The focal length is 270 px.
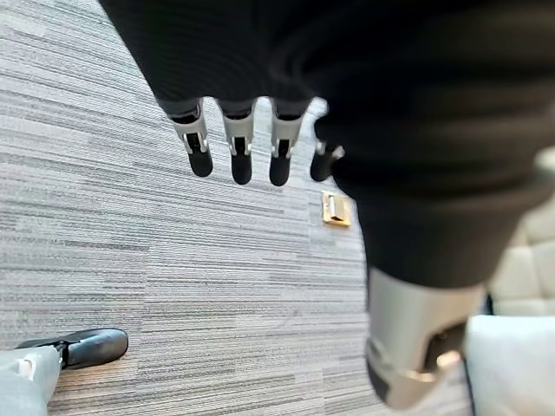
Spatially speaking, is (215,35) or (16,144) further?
(16,144)

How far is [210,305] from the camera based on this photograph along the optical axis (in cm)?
63.0

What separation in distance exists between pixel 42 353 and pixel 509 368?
126.8 cm

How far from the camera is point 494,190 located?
0.04 m

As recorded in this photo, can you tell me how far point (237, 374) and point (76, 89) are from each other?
731 mm

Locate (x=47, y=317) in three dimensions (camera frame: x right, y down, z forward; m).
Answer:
(-0.426, 0.169, 0.494)

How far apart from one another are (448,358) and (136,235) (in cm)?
63.9

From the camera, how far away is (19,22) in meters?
0.57

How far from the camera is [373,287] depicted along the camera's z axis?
0.198 feet

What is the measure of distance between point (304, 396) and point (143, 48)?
2.599 ft

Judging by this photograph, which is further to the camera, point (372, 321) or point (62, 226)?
point (62, 226)

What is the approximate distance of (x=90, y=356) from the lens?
48.6cm

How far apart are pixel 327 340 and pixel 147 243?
0.53 metres

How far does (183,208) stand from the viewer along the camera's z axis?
2.134 ft

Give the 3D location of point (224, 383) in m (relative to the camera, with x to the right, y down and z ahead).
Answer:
(-0.131, 0.355, 0.608)

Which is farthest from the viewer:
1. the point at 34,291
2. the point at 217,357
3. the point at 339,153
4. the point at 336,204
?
the point at 336,204

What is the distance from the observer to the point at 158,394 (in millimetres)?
545

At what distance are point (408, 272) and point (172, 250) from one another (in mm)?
630

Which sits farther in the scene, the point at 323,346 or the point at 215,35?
the point at 323,346

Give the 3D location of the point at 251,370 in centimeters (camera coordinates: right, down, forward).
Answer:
(-7.3, 34.5, 64.3)

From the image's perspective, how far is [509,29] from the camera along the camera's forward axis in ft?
0.12

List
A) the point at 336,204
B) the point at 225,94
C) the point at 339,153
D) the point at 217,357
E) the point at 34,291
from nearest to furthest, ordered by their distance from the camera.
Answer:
the point at 225,94
the point at 339,153
the point at 34,291
the point at 217,357
the point at 336,204

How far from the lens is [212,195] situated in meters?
0.69
